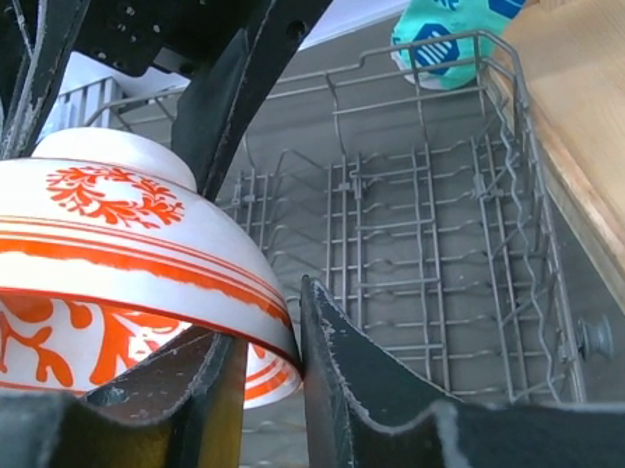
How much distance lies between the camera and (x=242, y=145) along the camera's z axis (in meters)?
0.627

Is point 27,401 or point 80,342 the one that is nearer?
point 27,401

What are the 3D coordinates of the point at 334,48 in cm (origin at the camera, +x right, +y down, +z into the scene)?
(2.7, -22.6, 65.9)

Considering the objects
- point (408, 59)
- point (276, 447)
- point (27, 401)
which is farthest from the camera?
point (408, 59)

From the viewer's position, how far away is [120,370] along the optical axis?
0.577 ft

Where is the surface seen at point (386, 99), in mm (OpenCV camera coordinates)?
(80, -147, 597)

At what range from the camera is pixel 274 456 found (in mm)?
457

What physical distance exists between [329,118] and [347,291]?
21.1 cm

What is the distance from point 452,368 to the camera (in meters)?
0.449

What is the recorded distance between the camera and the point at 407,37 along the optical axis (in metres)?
0.549

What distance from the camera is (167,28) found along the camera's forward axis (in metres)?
0.200

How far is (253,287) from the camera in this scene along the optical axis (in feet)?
0.404

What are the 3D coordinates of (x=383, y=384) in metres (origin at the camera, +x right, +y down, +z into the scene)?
(0.010, 0.022, 0.081)

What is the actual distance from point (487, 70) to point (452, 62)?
1.41 inches

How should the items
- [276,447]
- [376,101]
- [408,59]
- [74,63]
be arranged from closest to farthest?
[276,447] → [408,59] → [376,101] → [74,63]

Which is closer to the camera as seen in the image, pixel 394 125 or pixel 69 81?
pixel 394 125

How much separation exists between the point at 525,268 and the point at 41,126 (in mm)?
415

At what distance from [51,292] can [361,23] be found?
0.644 metres

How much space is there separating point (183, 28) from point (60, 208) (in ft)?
0.399

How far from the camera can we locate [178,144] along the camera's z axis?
7.88 inches

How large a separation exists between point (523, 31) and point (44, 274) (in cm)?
60.0

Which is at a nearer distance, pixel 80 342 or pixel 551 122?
pixel 80 342

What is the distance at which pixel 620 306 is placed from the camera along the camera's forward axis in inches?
17.02
